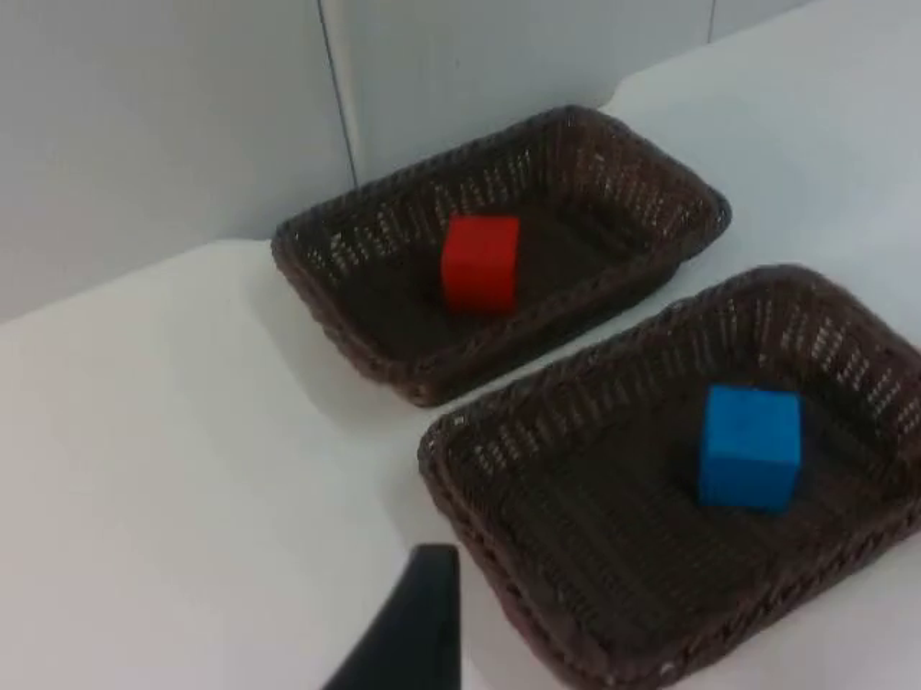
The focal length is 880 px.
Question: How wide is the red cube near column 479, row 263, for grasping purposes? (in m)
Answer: 0.051

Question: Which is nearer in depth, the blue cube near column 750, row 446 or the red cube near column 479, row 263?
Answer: blue cube

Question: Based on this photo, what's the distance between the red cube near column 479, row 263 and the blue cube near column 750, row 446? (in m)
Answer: 0.215

